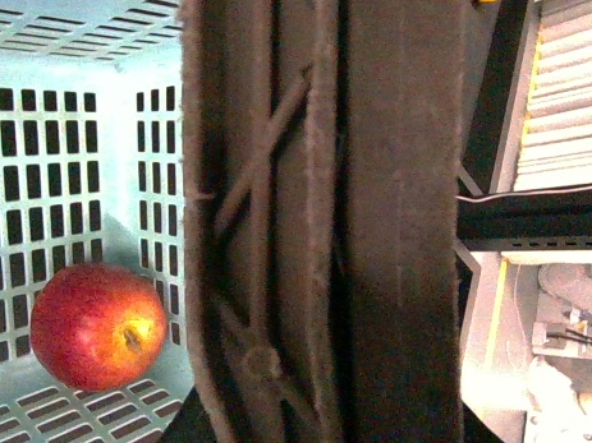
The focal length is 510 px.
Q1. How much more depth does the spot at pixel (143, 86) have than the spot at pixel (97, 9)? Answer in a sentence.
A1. Depth-wise, the spot at pixel (143, 86) exceeds the spot at pixel (97, 9) by 3.7 inches.

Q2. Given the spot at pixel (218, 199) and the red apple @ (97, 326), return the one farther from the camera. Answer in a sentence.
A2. Between the spot at pixel (218, 199) and the red apple @ (97, 326), the one lying at greater depth is the red apple @ (97, 326).

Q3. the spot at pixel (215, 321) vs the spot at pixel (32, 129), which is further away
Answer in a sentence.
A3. Of the spot at pixel (215, 321) and the spot at pixel (32, 129), the camera is farther from the spot at pixel (32, 129).

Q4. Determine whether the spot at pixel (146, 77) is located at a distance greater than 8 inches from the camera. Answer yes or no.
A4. Yes.

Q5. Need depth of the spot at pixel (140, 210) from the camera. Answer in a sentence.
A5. The spot at pixel (140, 210) sits 12.8 inches from the camera.

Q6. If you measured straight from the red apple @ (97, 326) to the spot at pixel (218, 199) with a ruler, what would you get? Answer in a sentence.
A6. The direct distance between the red apple @ (97, 326) and the spot at pixel (218, 199) works out to 9.0 inches.

